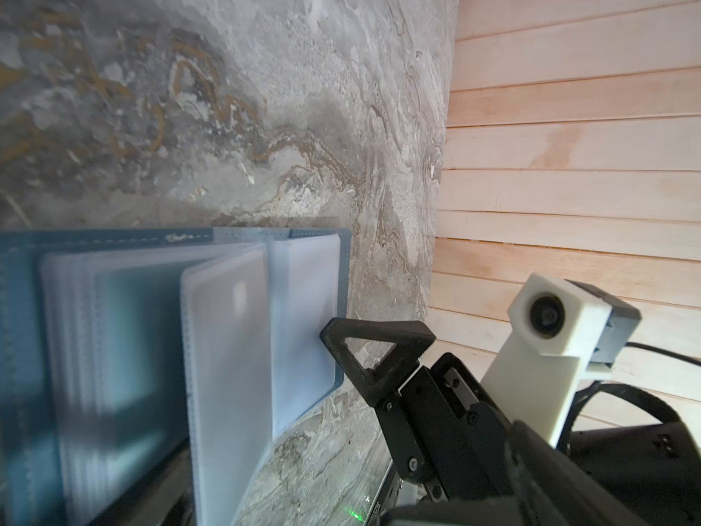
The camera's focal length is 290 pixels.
The distance between the lens and point (451,489) is 6.0 inches.
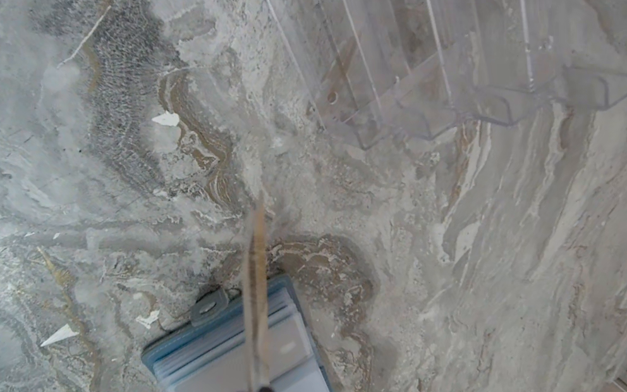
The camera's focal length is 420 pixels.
The distance between the lens and point (371,314) is 13.6 inches.
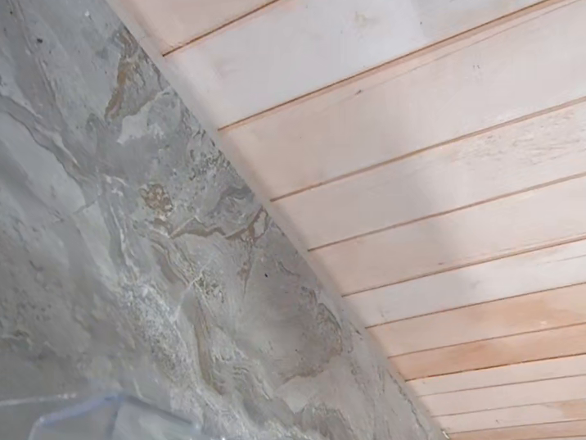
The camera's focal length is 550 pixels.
The distance between the lens and point (40,357) is 9.1 inches.
